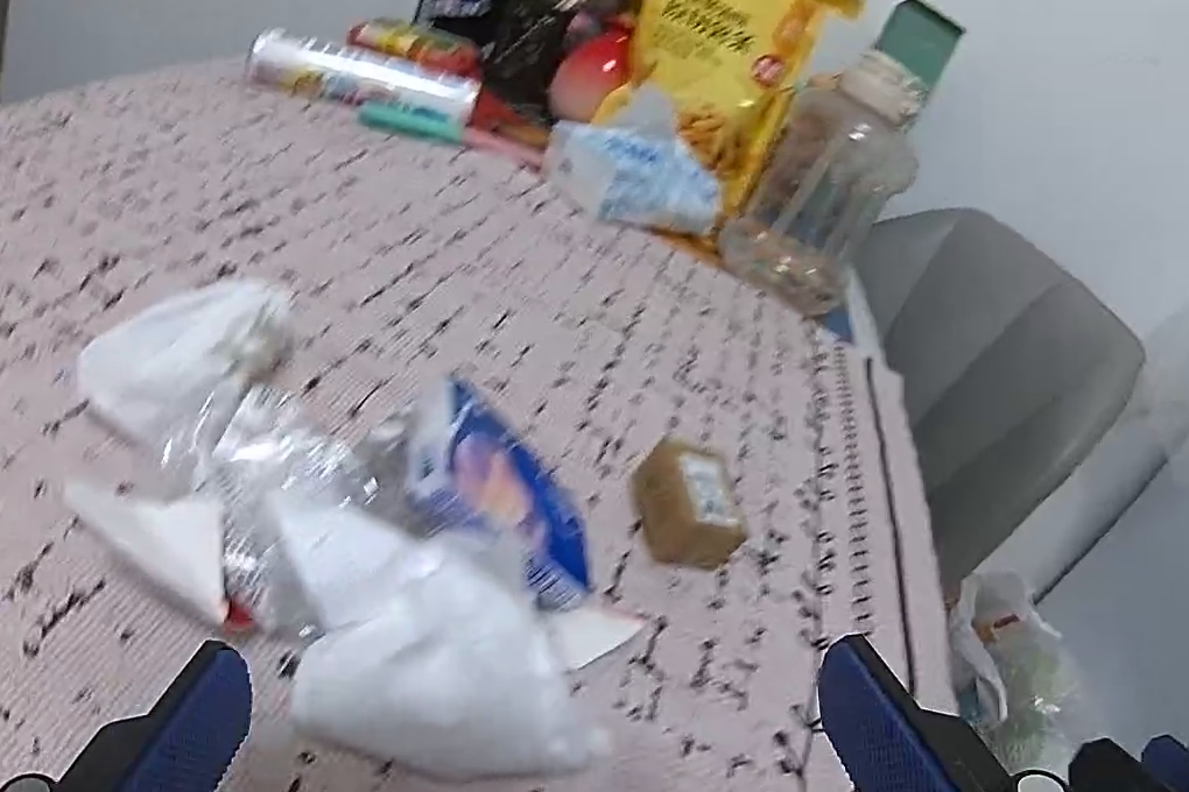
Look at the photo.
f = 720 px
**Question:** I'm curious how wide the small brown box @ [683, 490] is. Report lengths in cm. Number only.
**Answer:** 3.9

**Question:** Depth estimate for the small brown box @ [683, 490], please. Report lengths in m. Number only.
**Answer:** 0.272

